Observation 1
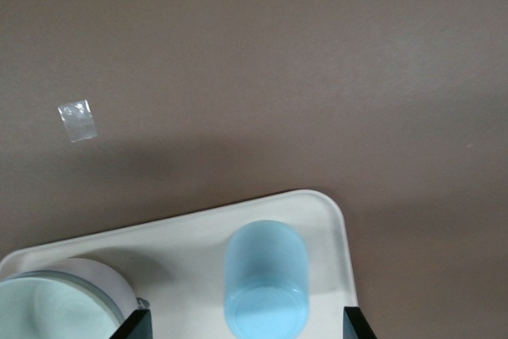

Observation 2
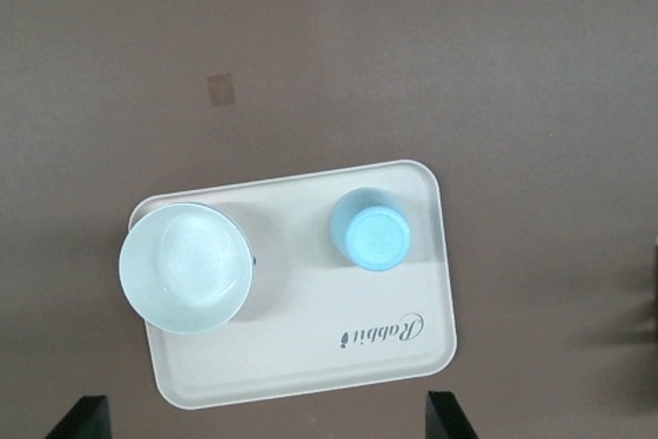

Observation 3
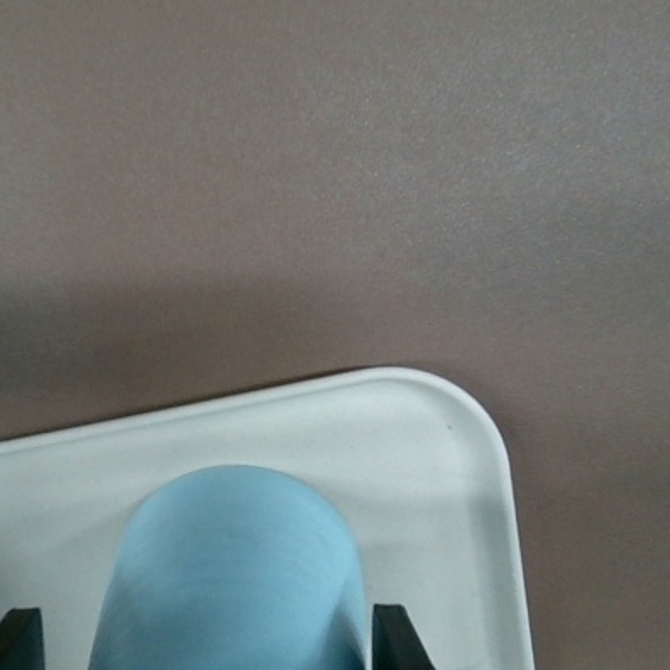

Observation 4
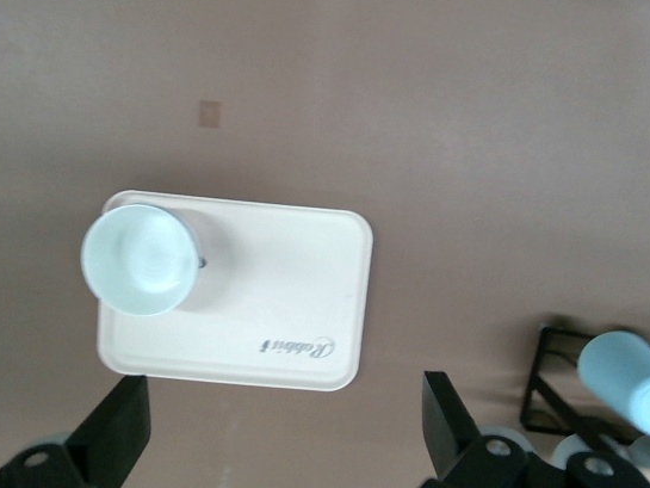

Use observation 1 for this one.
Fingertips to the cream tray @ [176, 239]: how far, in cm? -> 14.1 cm away.
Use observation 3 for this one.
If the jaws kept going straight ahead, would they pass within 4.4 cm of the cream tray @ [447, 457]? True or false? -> false
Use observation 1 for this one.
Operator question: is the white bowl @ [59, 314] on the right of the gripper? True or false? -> false
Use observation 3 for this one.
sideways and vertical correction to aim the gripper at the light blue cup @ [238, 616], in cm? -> Just 0.8 cm right and 2.2 cm up.
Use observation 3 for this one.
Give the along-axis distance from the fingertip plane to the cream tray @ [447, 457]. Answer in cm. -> Close to 2.6 cm.
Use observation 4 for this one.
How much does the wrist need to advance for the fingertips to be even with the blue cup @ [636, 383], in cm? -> 23.2 cm or so.
